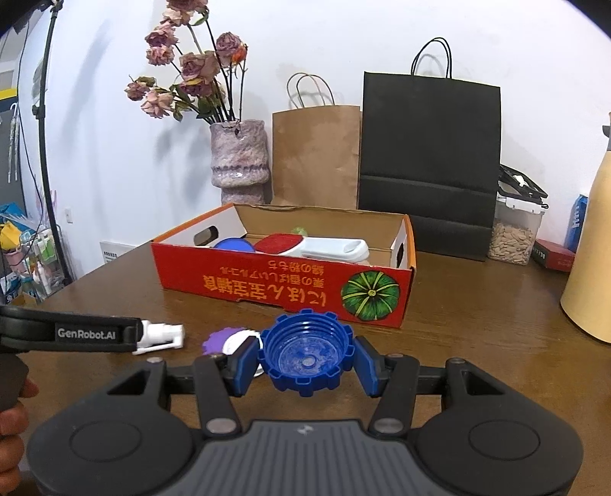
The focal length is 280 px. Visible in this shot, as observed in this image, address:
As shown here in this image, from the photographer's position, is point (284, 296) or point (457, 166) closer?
point (284, 296)

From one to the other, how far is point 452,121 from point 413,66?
0.511ft

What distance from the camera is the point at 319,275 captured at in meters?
0.283

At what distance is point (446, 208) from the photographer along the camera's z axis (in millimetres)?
443

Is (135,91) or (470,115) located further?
(135,91)

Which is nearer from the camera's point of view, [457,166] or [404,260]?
[404,260]

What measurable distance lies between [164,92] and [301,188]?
14.92 inches

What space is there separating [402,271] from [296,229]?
273mm

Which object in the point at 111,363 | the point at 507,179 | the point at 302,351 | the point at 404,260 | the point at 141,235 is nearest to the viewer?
the point at 302,351

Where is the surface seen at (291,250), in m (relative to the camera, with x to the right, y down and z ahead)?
(-0.018, -0.031, 0.346)

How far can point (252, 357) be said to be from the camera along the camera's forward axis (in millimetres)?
119

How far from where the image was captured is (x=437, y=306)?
12.73 inches

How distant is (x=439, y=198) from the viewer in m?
0.443

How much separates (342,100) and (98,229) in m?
1.198

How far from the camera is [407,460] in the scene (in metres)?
0.044

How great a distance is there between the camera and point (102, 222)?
1025 mm

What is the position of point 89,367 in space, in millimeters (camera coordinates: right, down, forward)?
(-225, 95, 219)

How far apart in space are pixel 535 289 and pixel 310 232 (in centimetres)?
41.0

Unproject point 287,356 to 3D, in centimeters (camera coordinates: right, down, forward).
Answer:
(-1.0, 4.1, 14.0)

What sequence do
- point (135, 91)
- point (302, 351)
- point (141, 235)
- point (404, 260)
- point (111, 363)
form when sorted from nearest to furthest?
point (302, 351)
point (111, 363)
point (404, 260)
point (135, 91)
point (141, 235)

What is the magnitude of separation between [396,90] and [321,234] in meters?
0.297

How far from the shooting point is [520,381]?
0.655 feet

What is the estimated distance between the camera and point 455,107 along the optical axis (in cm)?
36.9
